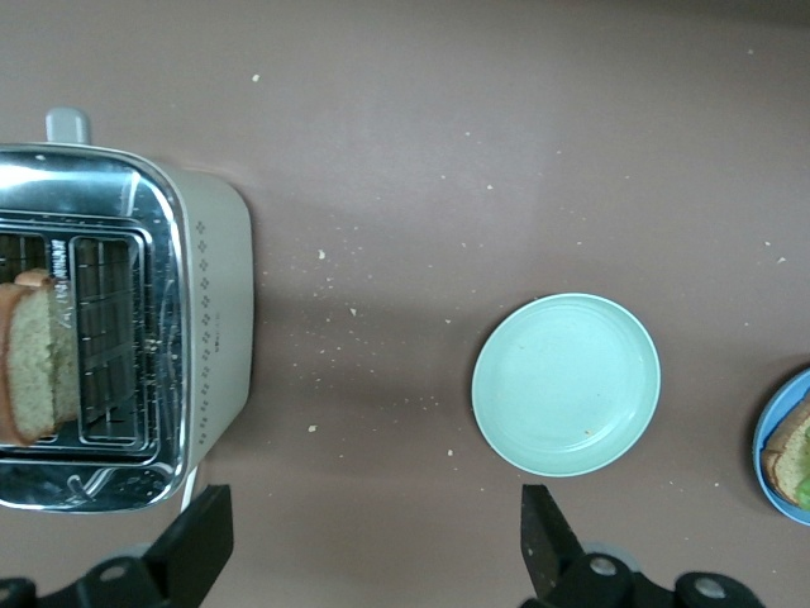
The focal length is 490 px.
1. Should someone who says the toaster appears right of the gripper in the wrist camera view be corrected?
yes
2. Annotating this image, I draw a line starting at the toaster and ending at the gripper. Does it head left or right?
right
